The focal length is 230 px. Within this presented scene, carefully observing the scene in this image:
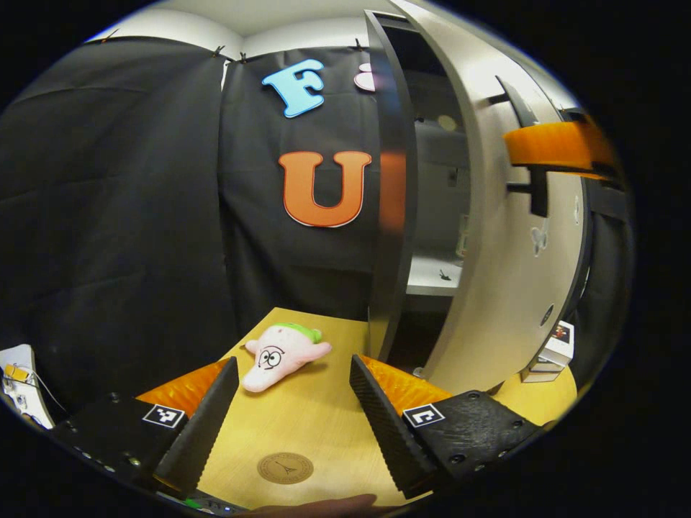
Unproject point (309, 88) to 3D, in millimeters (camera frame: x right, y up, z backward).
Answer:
(-94, 793, -685)

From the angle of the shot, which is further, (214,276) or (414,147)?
(214,276)

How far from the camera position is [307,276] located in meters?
0.889

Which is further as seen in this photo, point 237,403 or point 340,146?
point 340,146

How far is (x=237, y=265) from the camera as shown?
889 millimetres

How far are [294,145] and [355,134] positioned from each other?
0.794 feet

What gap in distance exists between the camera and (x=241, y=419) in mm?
311

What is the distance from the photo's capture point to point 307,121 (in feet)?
2.440

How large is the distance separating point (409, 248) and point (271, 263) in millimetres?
704

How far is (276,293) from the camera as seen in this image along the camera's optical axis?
0.927 m

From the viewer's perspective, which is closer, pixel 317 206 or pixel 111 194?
pixel 111 194

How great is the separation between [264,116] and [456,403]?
3.463ft

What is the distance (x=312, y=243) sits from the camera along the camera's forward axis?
2.788 ft

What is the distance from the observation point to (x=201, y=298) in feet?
2.480

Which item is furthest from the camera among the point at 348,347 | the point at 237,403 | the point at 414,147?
the point at 348,347

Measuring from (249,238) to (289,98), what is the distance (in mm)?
700

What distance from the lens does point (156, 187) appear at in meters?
0.515

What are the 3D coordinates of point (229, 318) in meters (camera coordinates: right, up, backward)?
(-0.509, -0.308, -0.907)

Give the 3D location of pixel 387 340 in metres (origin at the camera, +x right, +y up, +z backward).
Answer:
(0.067, -0.136, -0.321)

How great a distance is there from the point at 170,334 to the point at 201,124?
0.924 m

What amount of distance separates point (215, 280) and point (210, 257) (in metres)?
0.114

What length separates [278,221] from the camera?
83.0 centimetres

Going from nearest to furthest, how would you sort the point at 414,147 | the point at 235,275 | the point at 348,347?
the point at 414,147
the point at 348,347
the point at 235,275
